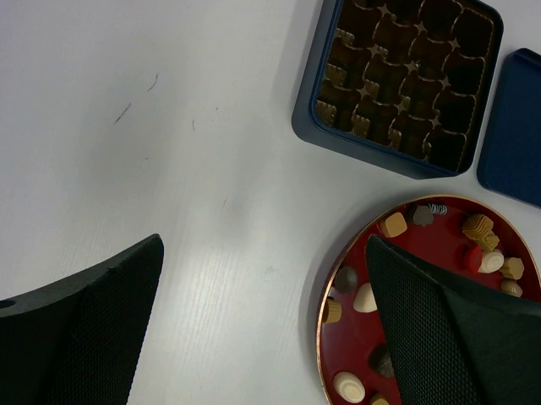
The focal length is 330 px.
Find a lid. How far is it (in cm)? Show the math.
Pixel: (510, 162)
Edge pixels: (509, 55), (509, 195)
Apparent span = 195 − 55 = 140 px
True span ≈ 17.7 cm
Distance = focal length × true span / apparent span = 330 × 17.7 / 140 = 41.7 cm
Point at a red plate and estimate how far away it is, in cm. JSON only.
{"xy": [347, 342], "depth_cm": 36.5}
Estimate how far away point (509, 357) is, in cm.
6.3
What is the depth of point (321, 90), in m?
0.336
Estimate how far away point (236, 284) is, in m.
0.339
